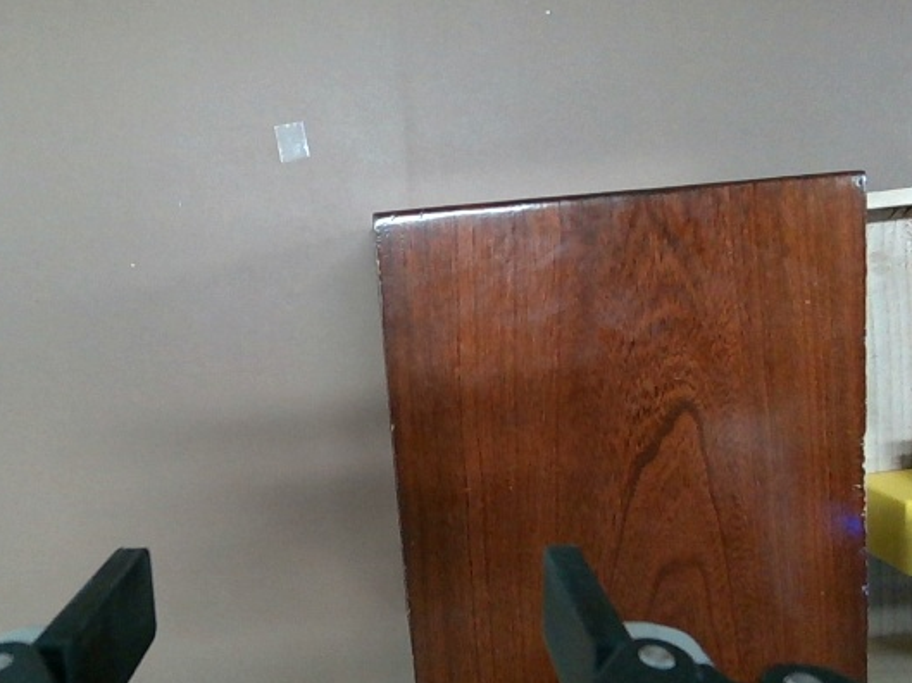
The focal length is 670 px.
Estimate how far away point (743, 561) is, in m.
0.37
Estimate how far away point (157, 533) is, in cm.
58.0
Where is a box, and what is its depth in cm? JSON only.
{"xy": [630, 466], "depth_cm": 35.9}
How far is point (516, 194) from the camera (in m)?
0.55
